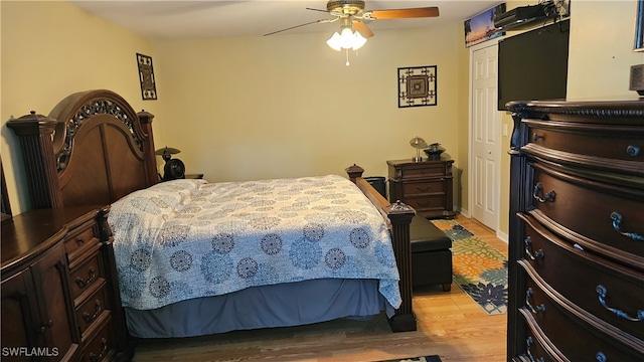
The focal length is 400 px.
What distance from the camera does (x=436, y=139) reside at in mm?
5281

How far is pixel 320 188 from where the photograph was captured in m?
3.59

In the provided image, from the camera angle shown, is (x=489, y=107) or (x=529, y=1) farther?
(x=489, y=107)

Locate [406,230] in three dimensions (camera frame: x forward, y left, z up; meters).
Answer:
(2.56, -0.53, -0.32)

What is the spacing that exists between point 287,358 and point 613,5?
240cm

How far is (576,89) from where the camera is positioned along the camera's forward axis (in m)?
1.92

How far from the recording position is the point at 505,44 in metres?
3.76

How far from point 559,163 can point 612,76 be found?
0.89 m

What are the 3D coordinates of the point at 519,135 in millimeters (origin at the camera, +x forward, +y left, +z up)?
(1356, -664, 154)

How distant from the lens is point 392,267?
2498 mm

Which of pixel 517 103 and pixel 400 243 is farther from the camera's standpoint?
pixel 400 243

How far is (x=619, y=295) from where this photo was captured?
0.96 meters

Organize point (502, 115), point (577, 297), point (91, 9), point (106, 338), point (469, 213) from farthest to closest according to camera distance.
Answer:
1. point (469, 213)
2. point (502, 115)
3. point (91, 9)
4. point (106, 338)
5. point (577, 297)

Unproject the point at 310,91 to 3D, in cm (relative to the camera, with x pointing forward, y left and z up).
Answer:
(511, 15, 114)

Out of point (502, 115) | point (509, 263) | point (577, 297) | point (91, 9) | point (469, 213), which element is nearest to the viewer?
point (577, 297)

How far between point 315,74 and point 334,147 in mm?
944

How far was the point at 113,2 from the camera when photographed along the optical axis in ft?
10.3

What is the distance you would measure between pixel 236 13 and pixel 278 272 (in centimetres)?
247

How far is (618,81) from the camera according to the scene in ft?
5.52

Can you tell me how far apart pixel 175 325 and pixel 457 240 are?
9.54 ft

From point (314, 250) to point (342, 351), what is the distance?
63 centimetres

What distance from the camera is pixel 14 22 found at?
7.87 ft
